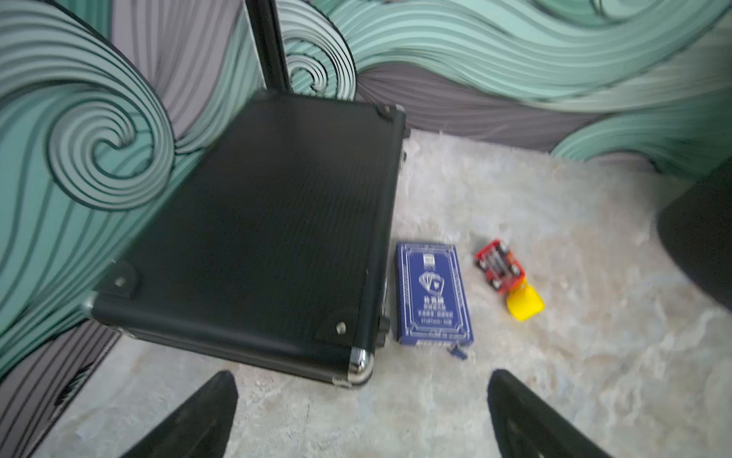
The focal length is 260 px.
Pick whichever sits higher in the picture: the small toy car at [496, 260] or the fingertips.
the small toy car at [496, 260]
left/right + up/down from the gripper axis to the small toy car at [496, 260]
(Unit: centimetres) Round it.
right: 13 centimetres, down: 4 centimetres
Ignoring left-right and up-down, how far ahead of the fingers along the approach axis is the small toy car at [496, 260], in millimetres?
148 millimetres
